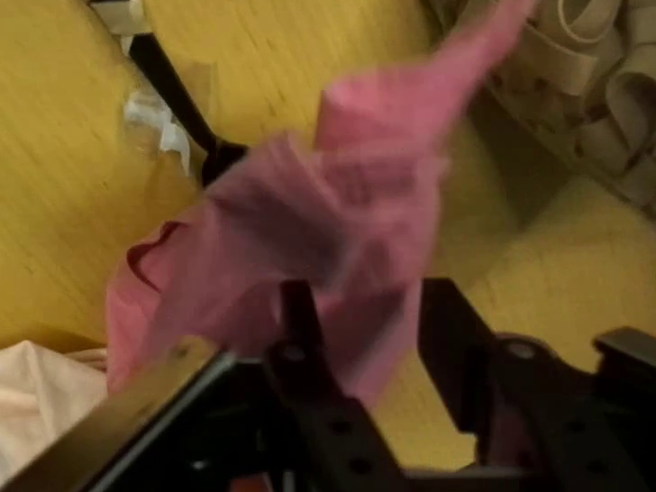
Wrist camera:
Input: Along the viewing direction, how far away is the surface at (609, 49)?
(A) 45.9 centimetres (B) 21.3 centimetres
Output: B
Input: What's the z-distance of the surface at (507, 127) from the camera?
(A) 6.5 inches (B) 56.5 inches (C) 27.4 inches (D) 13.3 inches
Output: D
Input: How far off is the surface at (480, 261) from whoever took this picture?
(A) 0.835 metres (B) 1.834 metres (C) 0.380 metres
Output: C
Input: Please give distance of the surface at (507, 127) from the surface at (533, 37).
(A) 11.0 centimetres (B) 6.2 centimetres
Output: A
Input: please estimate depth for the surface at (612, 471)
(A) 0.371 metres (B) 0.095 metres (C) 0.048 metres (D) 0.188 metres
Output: B
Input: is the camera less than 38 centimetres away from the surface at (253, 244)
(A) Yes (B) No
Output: A
